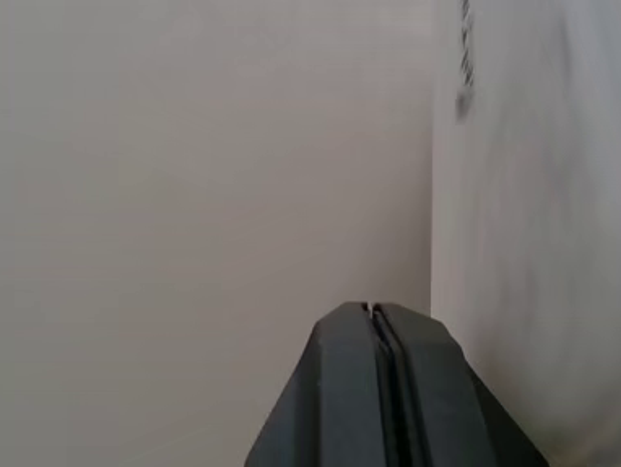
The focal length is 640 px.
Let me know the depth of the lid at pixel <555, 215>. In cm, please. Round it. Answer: 8 cm
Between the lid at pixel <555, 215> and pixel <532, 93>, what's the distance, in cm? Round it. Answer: 2 cm
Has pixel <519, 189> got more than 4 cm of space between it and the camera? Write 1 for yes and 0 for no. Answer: 1
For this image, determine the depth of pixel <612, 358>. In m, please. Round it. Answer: 0.06 m
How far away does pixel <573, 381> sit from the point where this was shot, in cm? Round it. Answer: 7 cm
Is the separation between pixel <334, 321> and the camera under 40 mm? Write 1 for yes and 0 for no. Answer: 0
